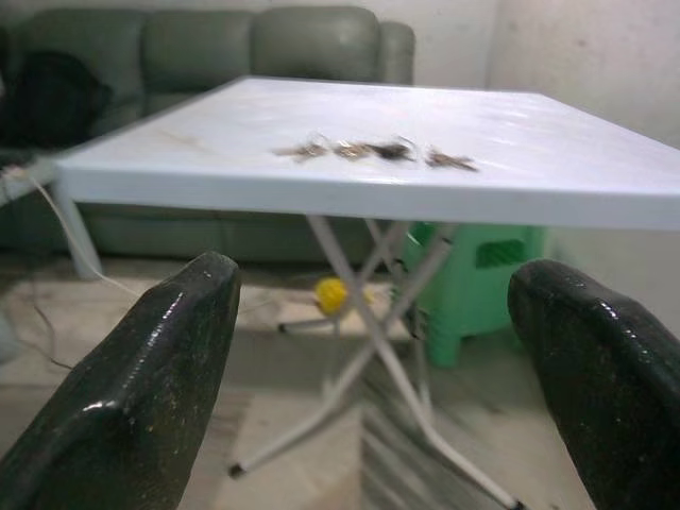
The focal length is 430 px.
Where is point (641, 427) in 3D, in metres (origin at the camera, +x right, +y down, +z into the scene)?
(0.044, 0.026, 0.062)

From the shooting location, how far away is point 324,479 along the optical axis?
0.920 metres

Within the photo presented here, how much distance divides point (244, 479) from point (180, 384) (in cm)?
98.7

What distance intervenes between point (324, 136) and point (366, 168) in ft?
0.484

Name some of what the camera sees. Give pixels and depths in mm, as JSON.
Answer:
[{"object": "keys", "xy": [372, 149], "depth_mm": 542}]

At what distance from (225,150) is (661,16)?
0.887 metres

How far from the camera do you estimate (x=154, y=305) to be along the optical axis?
0.233 feet

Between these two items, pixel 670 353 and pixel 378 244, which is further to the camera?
pixel 378 244

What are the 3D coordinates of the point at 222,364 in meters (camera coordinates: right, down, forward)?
(-0.024, 0.024, 0.090)

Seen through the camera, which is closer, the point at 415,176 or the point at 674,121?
the point at 415,176

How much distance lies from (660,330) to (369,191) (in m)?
0.390

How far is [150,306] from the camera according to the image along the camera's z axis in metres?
0.071

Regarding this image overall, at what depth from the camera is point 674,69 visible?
79.0cm

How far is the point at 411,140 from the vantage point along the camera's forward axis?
586mm

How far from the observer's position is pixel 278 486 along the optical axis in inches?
35.69

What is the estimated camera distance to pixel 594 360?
0.233 ft

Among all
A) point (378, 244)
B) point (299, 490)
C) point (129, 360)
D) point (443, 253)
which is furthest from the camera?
point (378, 244)

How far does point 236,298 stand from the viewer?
0.324 feet
